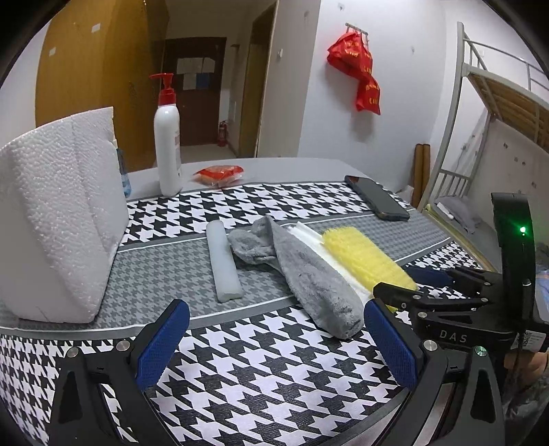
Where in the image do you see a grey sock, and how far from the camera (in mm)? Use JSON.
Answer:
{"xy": [308, 274], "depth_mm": 187}

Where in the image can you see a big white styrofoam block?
(58,213)

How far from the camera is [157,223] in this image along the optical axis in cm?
24.9

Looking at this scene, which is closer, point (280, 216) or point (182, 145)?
point (280, 216)

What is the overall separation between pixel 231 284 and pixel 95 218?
0.489 ft

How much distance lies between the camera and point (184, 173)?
389mm

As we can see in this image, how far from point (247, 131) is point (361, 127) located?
5.464 feet

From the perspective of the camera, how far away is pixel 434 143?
1648 mm

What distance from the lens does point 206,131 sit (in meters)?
3.249

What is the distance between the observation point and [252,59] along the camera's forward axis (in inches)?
74.30

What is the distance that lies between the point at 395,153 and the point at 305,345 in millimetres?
2020

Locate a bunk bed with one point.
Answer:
[497, 102]

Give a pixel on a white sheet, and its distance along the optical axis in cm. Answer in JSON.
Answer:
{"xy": [308, 233], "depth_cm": 24.2}

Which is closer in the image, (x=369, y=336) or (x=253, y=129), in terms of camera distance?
(x=369, y=336)

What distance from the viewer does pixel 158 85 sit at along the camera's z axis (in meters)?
2.322

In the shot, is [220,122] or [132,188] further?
[220,122]

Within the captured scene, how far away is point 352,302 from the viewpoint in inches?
6.20

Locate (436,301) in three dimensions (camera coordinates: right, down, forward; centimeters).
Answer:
(12.1, 4.7, 12.0)

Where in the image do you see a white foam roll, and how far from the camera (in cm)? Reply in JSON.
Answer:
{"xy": [223, 260], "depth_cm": 20.0}

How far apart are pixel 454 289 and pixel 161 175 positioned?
41.4 cm

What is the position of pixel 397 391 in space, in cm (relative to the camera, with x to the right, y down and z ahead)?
(9.6, 12.2, 11.4)

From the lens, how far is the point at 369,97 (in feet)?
3.642

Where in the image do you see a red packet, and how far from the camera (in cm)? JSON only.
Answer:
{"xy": [217, 173], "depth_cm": 34.1}
